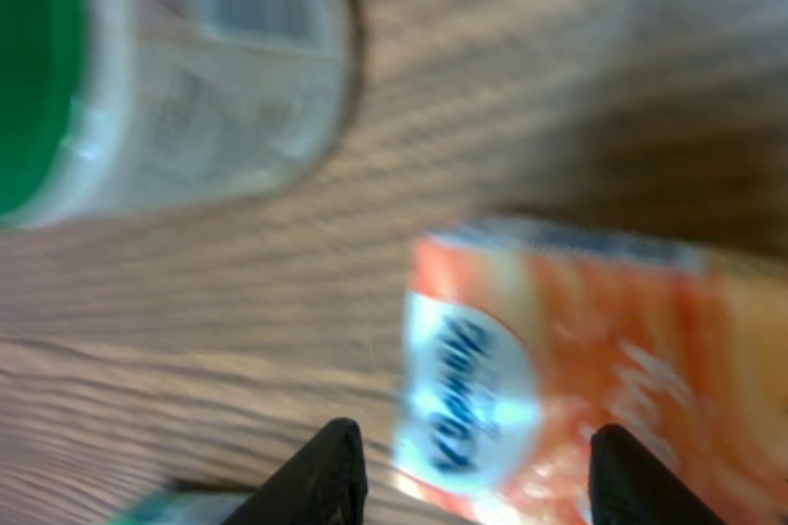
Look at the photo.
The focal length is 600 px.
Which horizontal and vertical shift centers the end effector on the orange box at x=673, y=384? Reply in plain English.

1.1 inches right and 0.5 inches up in the end effector's frame.

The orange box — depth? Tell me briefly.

Roughly 3.5 inches from the viewpoint.

